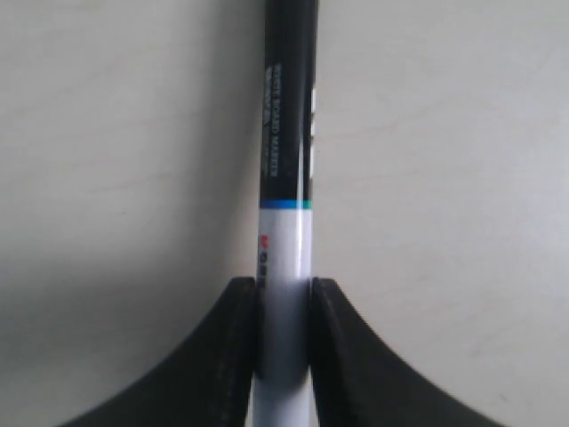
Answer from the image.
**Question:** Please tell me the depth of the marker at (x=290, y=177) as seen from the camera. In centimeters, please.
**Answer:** Estimated at 10.7 cm.

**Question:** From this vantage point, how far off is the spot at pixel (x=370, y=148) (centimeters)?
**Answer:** Depth: 13.9 cm.

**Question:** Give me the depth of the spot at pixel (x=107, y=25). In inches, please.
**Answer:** Approximately 5.0 in.

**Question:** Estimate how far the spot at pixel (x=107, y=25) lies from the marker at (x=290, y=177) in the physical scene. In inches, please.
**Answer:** approx 2.8 in

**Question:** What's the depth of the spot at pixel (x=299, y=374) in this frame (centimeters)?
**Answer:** 10.5 cm, roughly.

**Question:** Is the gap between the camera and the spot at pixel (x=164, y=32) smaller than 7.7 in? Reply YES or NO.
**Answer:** YES

